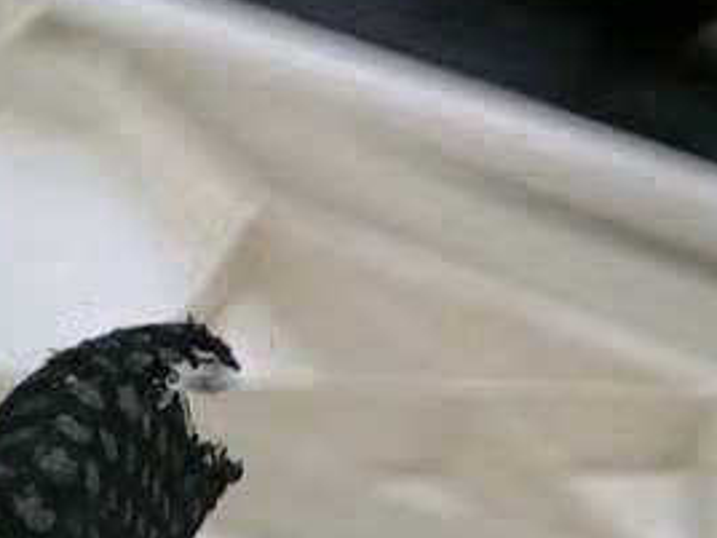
(1) does the surface at column 183, row 410 exceed 40 mm in distance from the camera
True or false?
Solution: True
(2) Which has more distance from the camera: the surface at column 474, row 263 or the surface at column 111, row 499?
Solution: The surface at column 474, row 263
(3) Guess how far the surface at column 33, row 464 is from the lens.
Solution: 73 mm
